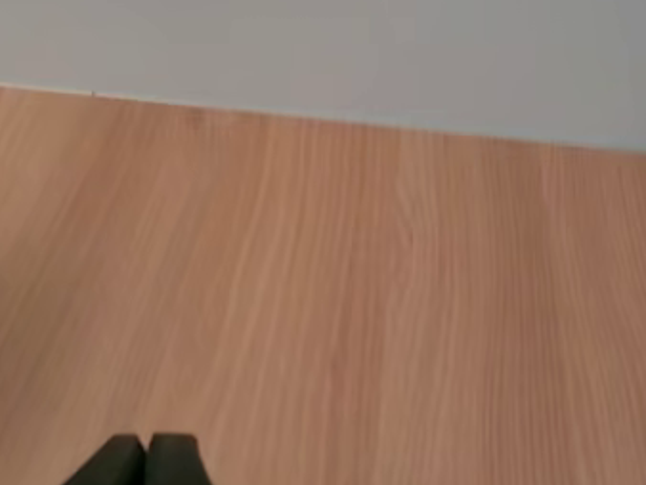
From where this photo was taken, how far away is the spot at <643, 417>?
34.3 centimeters
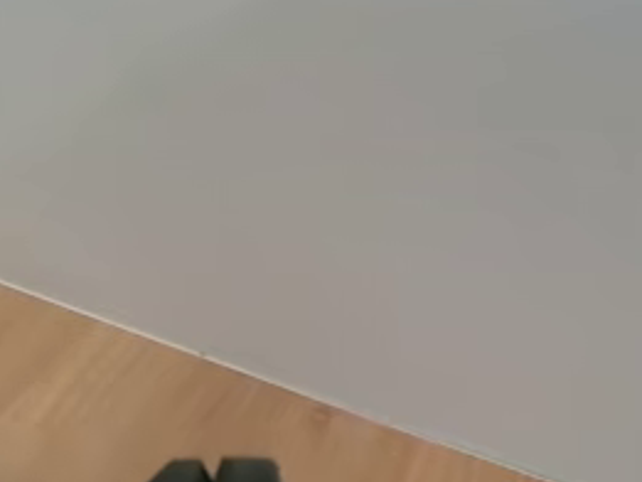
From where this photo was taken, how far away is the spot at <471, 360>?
41.4 centimeters
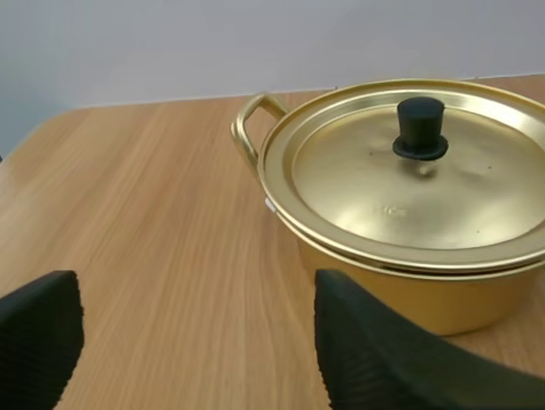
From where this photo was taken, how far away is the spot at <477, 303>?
21.4 centimeters
